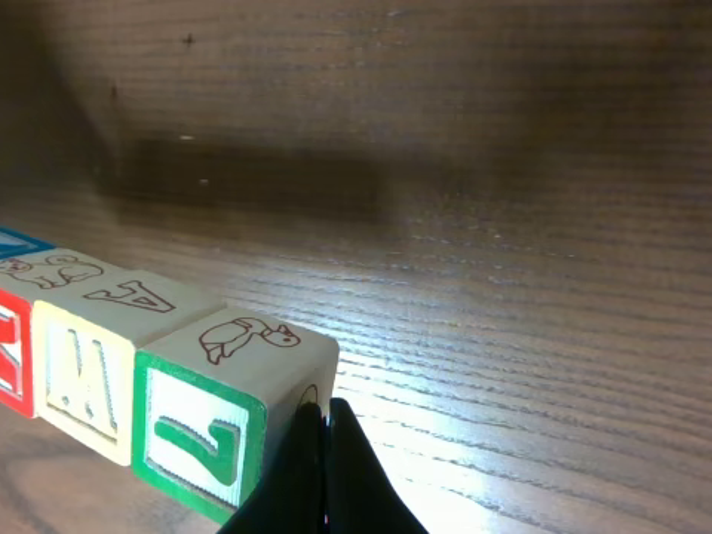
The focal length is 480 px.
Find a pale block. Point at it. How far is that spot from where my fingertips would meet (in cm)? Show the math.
Where the fingertips would meet: at (309, 441), depth ≈ 9.5 cm
Pale block: at (134, 304), depth ≈ 10.6 cm
Ahead = object depth − fingertip depth = 10.6 − 9.5 = 1.1 cm
Right of the fingertips ≈ -3.9 cm
Down from the fingertips ≈ -2.6 cm
Total distance = √(ahead² + right² + down²) = √(1.1² + (-3.9)² + (-2.6)²) = 4.8 cm
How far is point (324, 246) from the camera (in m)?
0.172
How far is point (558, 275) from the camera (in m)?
0.150
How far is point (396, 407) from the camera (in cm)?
17.1
